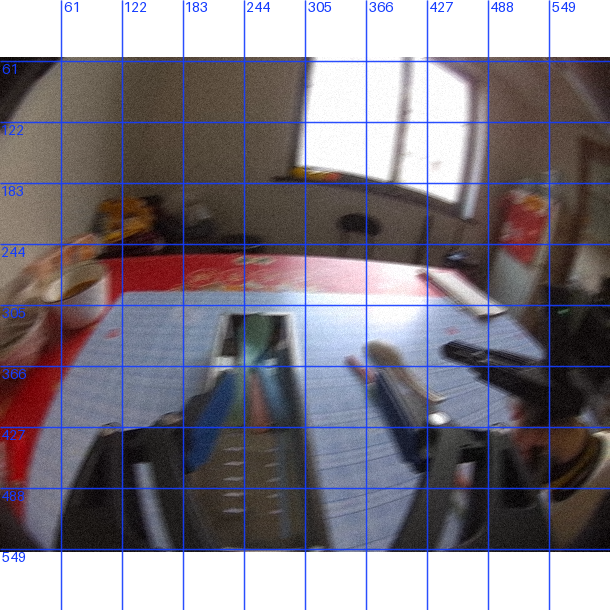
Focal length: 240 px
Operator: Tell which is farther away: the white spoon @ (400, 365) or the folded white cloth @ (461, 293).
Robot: Checking the white spoon @ (400, 365) against the folded white cloth @ (461, 293), the farther from the camera turns out to be the folded white cloth.
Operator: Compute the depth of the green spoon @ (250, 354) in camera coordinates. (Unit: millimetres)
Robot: The z-distance from the camera to the green spoon @ (250, 354) is 266 mm.
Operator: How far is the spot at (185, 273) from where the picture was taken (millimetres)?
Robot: The range from the camera to the spot at (185, 273) is 482 mm.
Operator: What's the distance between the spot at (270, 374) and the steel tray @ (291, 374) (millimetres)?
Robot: Straight-line distance, the spot at (270, 374) to the steel tray @ (291, 374): 24 mm.
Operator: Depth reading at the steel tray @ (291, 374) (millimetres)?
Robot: The steel tray @ (291, 374) lies at roughly 244 mm from the camera.
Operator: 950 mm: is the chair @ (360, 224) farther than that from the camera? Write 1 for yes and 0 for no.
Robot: 1
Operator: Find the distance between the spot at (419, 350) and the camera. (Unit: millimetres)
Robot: From the viewpoint of this photo, the spot at (419, 350) is 345 mm away.
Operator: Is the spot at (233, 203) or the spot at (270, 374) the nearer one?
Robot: Measured from the camera, the closer of the spot at (233, 203) and the spot at (270, 374) is the spot at (270, 374).
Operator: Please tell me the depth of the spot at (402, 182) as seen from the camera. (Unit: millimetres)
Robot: Judging by eye, the spot at (402, 182) is 1351 mm from the camera.
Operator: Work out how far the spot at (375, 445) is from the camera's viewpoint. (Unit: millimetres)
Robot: The camera's distance to the spot at (375, 445) comes out to 205 mm.
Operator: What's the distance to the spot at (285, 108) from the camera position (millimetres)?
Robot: From where the picture was taken, the spot at (285, 108) is about 910 mm away.
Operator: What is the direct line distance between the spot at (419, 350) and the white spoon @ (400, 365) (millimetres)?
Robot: In the real scene, the spot at (419, 350) and the white spoon @ (400, 365) are separated by 75 mm, point to point.
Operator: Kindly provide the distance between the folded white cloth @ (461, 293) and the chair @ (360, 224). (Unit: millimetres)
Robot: The straight-line distance between the folded white cloth @ (461, 293) and the chair @ (360, 224) is 836 mm.
